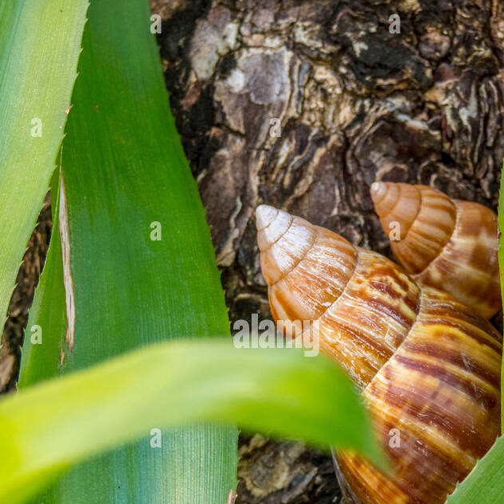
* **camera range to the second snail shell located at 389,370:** 19.1 centimetres.
